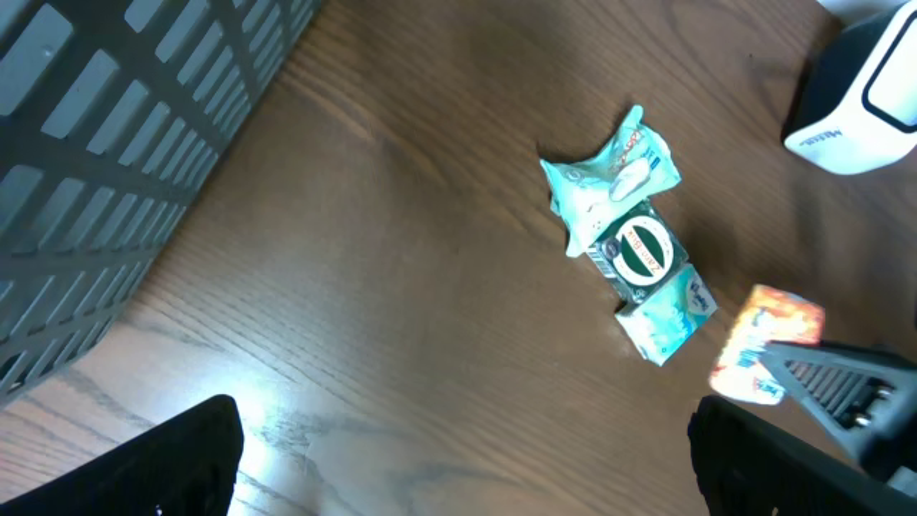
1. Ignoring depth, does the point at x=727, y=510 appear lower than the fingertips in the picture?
Yes
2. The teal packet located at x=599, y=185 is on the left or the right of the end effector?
Right
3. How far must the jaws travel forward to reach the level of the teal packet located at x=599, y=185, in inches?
10.6 inches
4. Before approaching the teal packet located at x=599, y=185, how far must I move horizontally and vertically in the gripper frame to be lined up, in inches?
4.1 inches to the right, 1.3 inches down
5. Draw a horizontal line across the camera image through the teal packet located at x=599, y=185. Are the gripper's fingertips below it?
Yes
